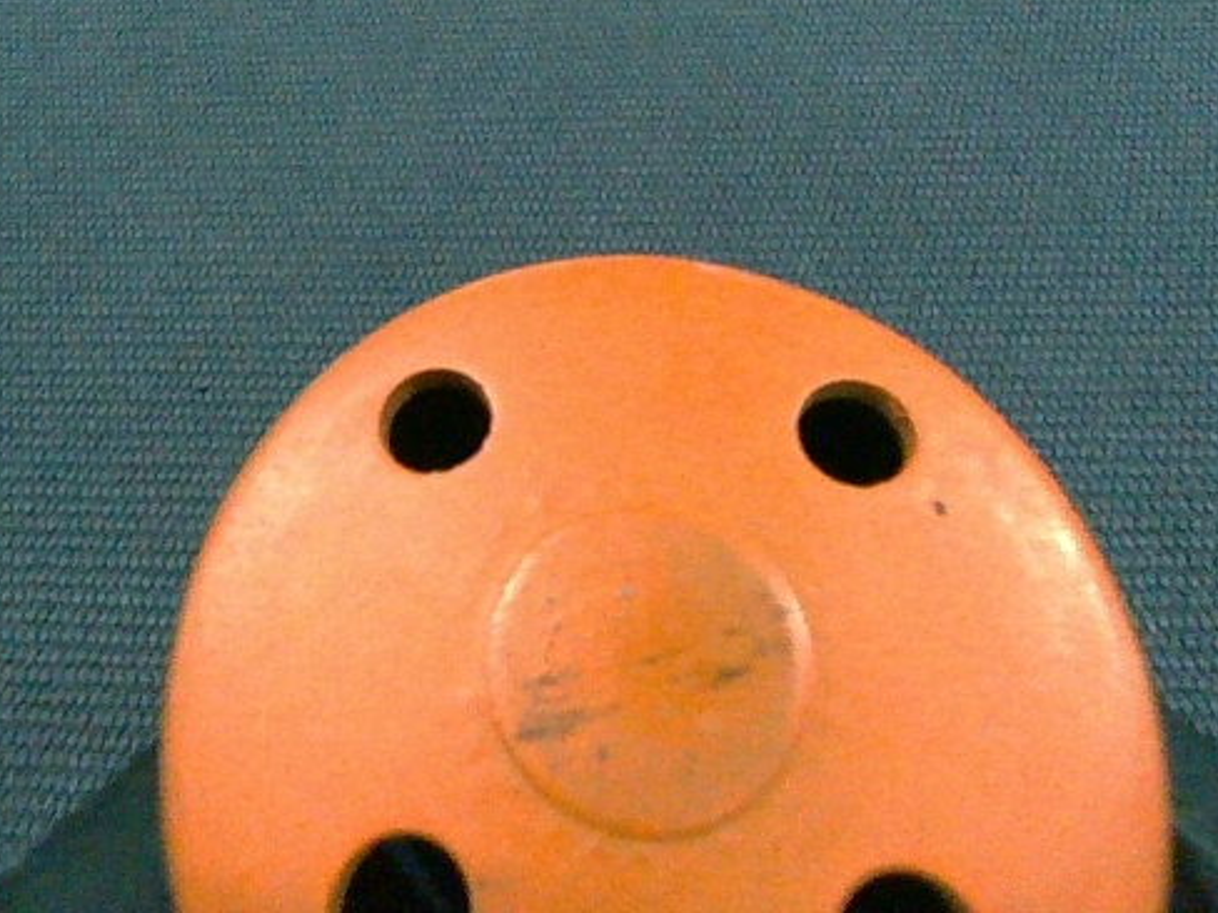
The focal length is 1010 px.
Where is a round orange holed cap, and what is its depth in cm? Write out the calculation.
Position in the image: (640, 589)
Opposite edges: (190, 584), (1114, 584)
Apparent size = 1114 − 190 = 924 px
Real size ≈ 6.3 cm
Distance from the camera = focal length × real size ÷ apparent size = 1010 × 6.3 ÷ 924 = 6.9 cm
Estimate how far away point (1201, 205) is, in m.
0.159
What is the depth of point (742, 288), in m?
0.075
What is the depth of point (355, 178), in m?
0.170
